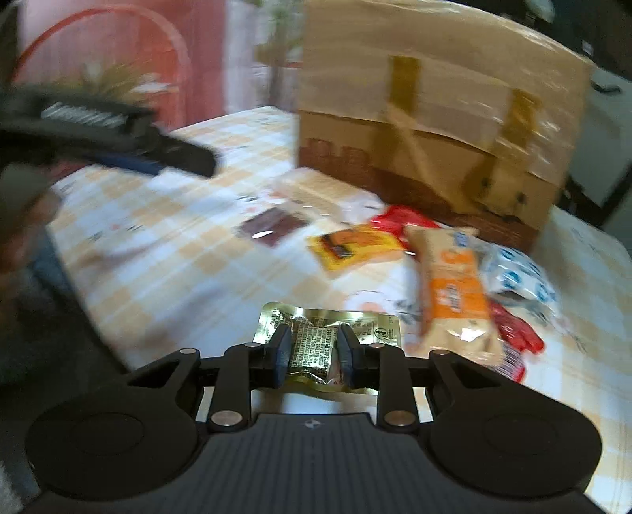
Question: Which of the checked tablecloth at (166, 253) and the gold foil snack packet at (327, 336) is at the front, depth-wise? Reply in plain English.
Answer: The gold foil snack packet, it seems.

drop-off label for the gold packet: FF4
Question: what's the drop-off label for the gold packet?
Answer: it's FF4

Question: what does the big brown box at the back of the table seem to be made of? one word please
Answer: cardboard

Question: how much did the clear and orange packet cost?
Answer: can't tell from the photo

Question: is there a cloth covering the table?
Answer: yes, the table has a cloth over it.

